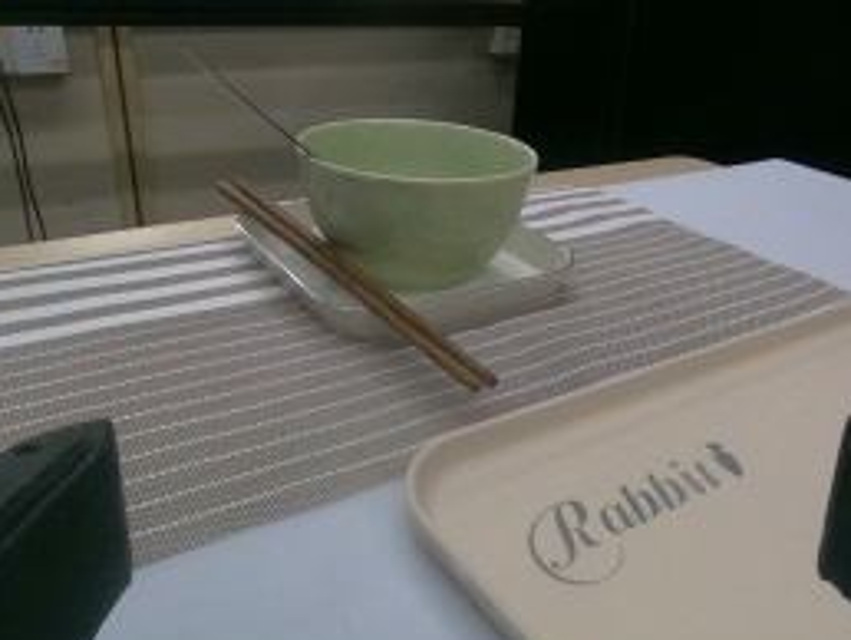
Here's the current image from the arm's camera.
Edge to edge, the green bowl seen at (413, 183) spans 9.9 cm.
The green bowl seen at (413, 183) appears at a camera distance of 31.0 cm.
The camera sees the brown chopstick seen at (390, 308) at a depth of 31.6 cm.
